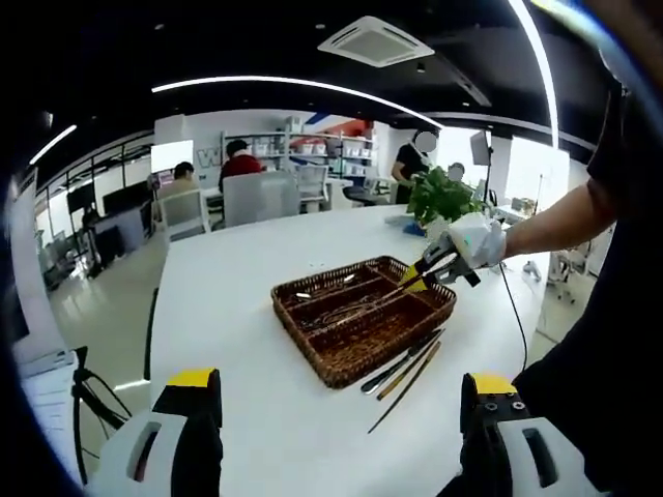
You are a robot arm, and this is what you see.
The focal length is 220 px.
Q1. Let me know how far beyond the spot at pixel (x=290, y=425) the spot at pixel (x=449, y=116) sits along the viewing direction. [meters] Roughly is fine. Digits only.
A1. 3.7

Q2. Which sits closer to the camera, the spot at pixel (x=319, y=153) or the spot at pixel (x=318, y=319), in this frame?
A2. spot at pixel (x=318, y=319)

Q3. Work out how far the spot at pixel (x=503, y=144) is from the camera's viewpoint. [meters] Roughly is fine. Digits only.
A3. 3.3

